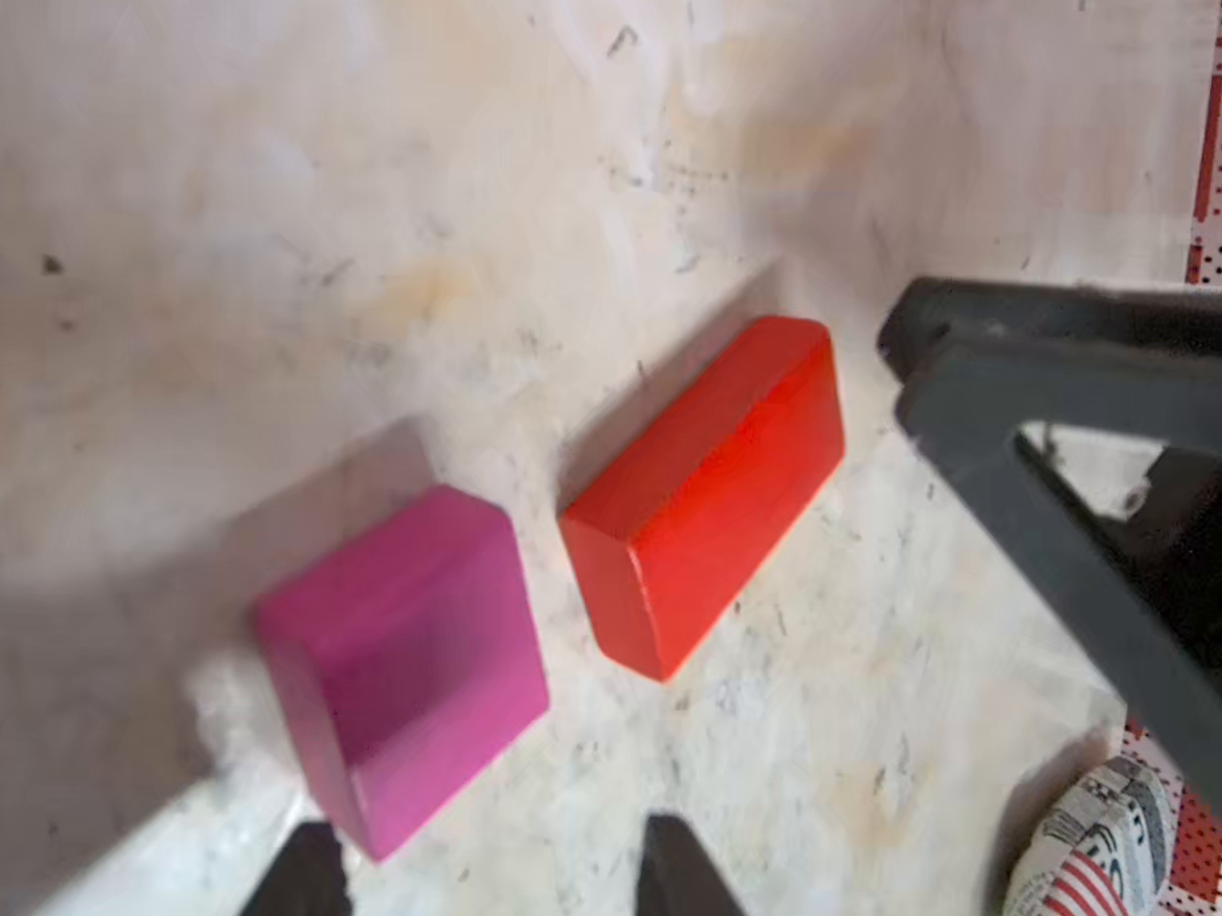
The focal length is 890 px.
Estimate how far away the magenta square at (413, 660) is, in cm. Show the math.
Actual span ≈ 3.3 cm
Endpoints: (341, 546), (482, 770)
Apparent span = √((482 - 341)² + (770 - 546)²) = 265 px
Distance from the camera = focal length · actual span / apparent span = 890 · 3.3 / 265 = 11.1 cm
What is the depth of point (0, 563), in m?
0.085
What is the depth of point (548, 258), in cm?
12.9
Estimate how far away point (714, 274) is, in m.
0.157
